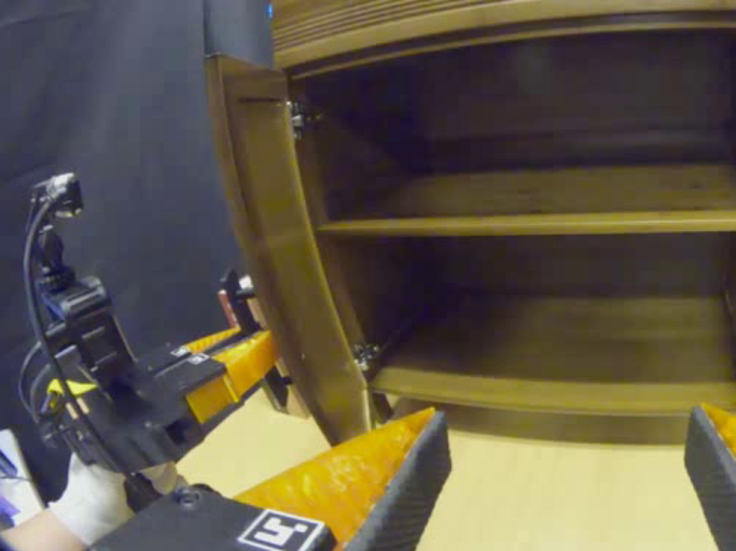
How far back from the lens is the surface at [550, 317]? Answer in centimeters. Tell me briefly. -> 78cm.
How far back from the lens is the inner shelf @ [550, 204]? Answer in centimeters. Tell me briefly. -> 50cm.
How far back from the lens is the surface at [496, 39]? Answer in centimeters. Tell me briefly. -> 39cm.
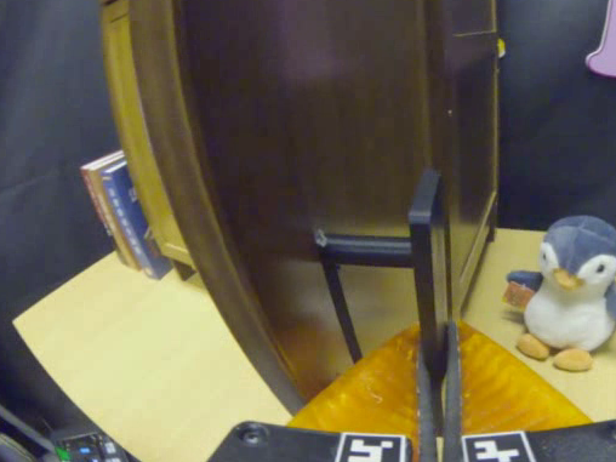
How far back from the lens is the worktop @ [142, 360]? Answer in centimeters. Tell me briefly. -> 61cm.
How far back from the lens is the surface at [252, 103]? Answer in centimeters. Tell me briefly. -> 11cm.
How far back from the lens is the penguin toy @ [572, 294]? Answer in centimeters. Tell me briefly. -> 38cm.
